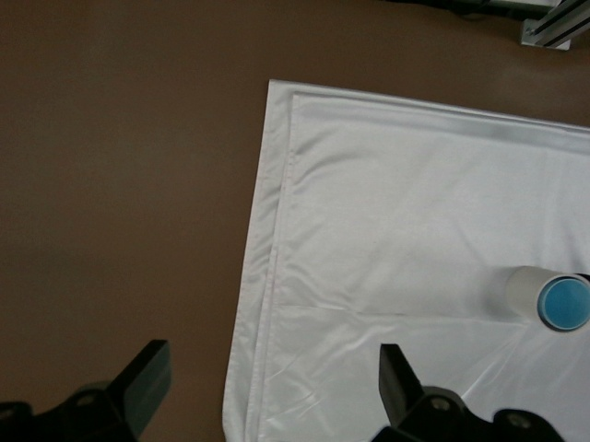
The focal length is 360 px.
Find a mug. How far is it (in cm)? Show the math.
Position in the image: (530, 294)
Edges: (544, 325), (552, 271)
Size in pixels = √((552 - 544)² + (325 - 271)²) = 55 px
True size ≈ 8.6 cm
Depth = focal length · true size / size in pixels = 360 · 8.6 / 55 = 56.3 cm
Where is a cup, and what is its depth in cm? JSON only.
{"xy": [564, 303], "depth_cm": 52.6}
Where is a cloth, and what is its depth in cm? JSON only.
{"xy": [387, 202], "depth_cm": 60.1}
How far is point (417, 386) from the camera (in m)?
0.117
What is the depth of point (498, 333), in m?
0.618
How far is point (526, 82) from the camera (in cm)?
59.2
